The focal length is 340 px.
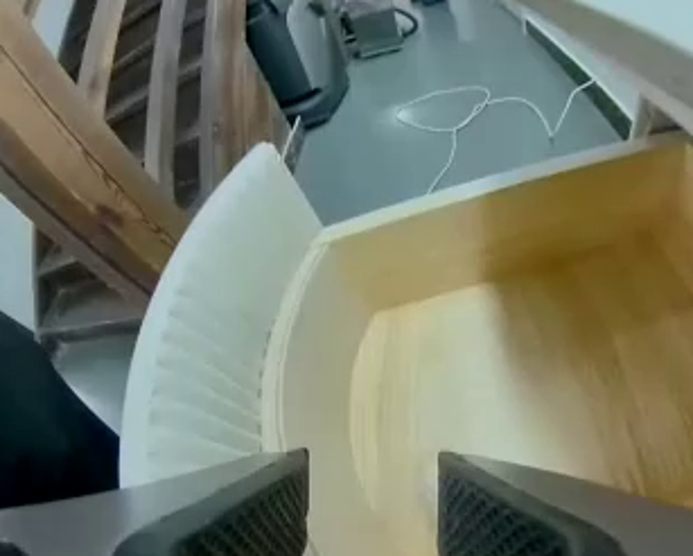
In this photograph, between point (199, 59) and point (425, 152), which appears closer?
point (199, 59)

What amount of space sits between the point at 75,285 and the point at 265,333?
1.650 m

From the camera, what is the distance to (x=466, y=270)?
0.270 meters

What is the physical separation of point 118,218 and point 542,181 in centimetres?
60.9

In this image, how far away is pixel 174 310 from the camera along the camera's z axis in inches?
5.75

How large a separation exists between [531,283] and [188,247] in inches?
10.41

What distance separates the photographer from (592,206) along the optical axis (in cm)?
21.8

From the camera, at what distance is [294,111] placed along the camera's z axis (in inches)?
63.78

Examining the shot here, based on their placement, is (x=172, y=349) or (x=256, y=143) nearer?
(x=172, y=349)

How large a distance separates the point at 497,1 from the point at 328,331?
3299 mm

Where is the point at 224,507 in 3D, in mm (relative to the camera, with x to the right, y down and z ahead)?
(-27, 48, 62)

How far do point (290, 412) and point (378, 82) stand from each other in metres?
2.083

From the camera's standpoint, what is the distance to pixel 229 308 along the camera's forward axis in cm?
17.7

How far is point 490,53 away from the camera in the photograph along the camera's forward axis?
5.536 feet

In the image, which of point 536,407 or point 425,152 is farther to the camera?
point 425,152

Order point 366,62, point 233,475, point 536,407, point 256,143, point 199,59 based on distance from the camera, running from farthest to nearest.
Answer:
point 366,62
point 256,143
point 199,59
point 536,407
point 233,475

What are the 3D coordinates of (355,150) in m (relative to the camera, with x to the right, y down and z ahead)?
(0.036, -0.579, 1.497)

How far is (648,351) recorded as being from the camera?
0.665ft

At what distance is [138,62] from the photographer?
1246 millimetres

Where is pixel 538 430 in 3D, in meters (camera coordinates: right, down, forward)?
(0.137, 0.110, 0.209)

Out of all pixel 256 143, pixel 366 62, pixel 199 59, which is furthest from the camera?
pixel 366 62

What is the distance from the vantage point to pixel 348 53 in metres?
2.171

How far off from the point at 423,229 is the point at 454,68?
6.299ft
